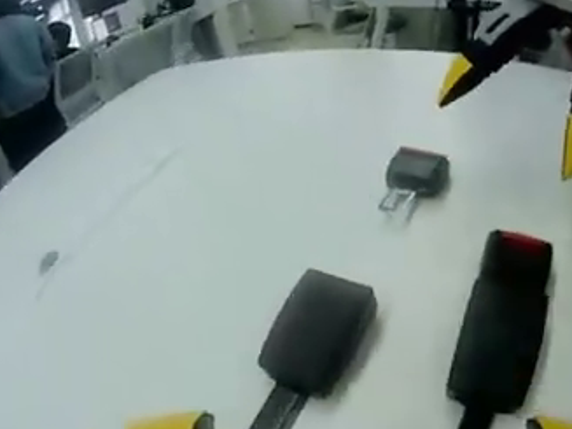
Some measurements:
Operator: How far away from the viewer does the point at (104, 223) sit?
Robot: Roughly 419 mm.
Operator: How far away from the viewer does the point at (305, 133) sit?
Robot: Roughly 462 mm.
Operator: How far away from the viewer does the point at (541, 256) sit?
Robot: Roughly 200 mm.
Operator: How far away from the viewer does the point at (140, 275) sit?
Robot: Roughly 327 mm.
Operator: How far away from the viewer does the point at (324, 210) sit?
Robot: Roughly 335 mm.
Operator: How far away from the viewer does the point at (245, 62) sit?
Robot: Roughly 852 mm.
